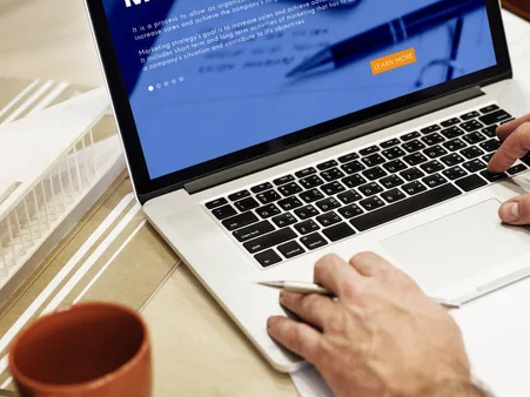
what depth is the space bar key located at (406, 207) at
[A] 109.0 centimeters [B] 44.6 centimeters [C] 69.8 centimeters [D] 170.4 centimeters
[A]

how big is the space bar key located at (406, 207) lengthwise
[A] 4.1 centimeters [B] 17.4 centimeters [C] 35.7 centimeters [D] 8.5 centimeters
[D]

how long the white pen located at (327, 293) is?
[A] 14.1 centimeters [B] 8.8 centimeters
[A]

